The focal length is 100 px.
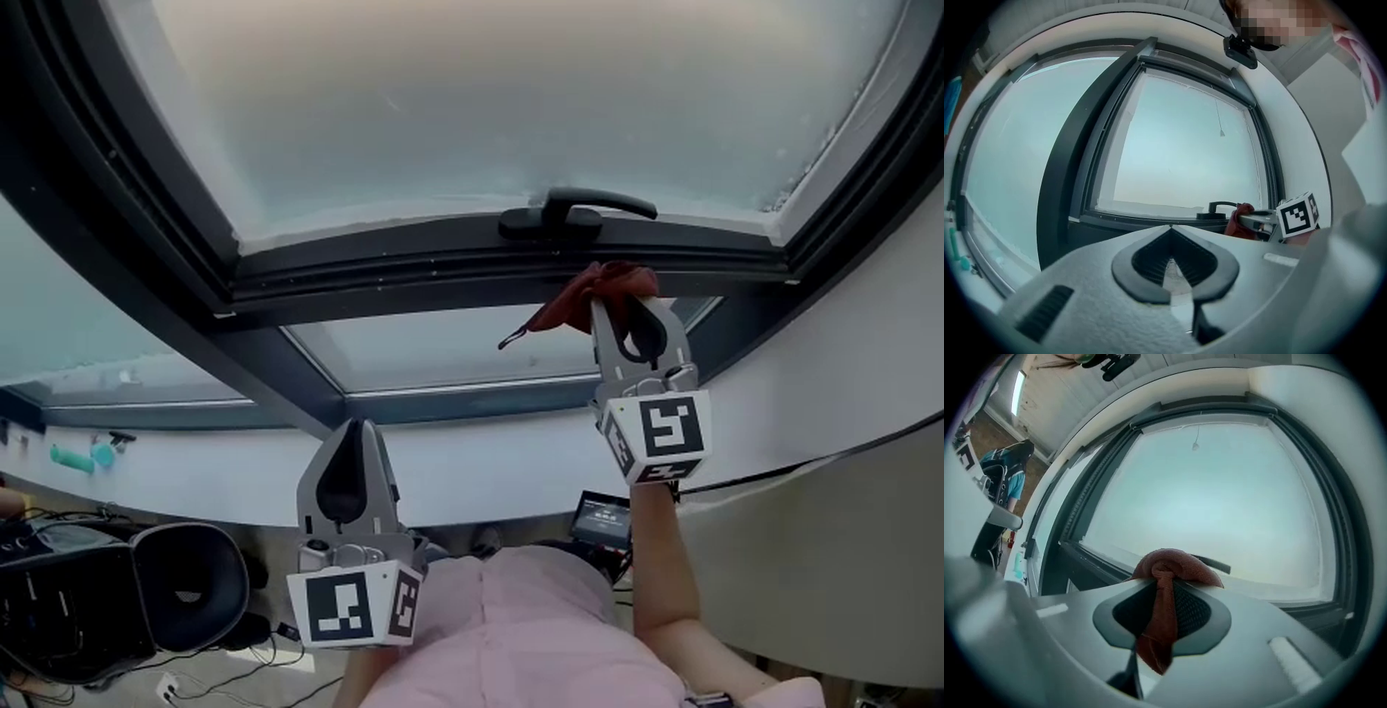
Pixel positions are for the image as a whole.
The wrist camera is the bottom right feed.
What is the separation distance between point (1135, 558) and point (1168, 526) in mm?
116

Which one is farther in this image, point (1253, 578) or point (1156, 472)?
point (1156, 472)

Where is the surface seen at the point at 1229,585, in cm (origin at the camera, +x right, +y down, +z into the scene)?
(12.2, 11.1, 16.7)

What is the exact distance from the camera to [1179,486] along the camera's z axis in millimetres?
293

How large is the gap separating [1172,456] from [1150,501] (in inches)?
8.76

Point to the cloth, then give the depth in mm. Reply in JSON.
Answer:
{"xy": [1168, 596], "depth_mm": 90}

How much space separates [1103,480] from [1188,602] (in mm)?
534

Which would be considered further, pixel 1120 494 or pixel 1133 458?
pixel 1133 458

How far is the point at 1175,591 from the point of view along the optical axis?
0.088 meters

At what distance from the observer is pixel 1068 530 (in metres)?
0.314

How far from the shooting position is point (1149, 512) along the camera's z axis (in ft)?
0.973

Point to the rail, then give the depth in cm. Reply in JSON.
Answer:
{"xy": [1096, 561], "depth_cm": 22.2}

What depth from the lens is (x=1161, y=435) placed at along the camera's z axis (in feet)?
1.571

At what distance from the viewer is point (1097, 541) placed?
33.4cm

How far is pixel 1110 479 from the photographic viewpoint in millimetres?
445

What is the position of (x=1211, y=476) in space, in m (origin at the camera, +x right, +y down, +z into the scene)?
(0.131, -0.149, 0.270)

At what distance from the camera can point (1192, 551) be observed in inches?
8.54

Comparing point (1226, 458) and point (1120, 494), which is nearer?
point (1226, 458)

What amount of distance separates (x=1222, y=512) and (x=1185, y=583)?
7.85 inches
